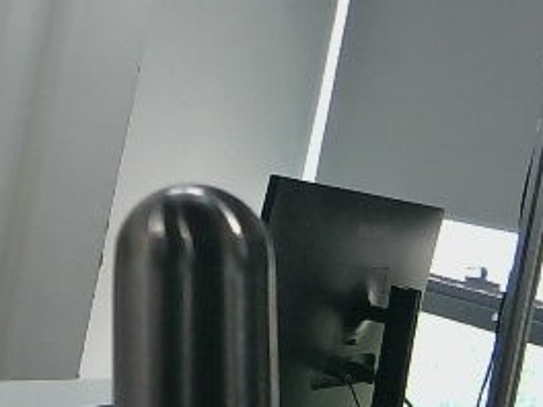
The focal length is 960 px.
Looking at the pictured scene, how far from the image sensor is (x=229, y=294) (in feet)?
0.39

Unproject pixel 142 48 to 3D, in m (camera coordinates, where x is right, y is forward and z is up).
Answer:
(-0.334, 2.473, 0.407)

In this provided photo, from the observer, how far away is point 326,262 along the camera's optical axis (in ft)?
4.11

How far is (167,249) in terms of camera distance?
0.392 ft

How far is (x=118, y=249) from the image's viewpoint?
12.6 cm

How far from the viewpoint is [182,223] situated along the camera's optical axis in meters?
0.12

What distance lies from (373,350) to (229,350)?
1315 mm

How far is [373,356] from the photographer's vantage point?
1.41m

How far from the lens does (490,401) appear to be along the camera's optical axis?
4.654 ft

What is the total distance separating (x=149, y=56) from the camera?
8.192ft

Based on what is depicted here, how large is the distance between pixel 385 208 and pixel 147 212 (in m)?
1.28

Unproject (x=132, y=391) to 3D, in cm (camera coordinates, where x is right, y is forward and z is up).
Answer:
(-1.7, 11.9, -2.3)

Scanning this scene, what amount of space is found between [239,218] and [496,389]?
1.35m

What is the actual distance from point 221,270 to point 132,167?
7.980 ft

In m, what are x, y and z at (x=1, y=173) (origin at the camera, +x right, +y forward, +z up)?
(-0.763, 2.640, 0.082)

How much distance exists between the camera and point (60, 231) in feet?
8.47
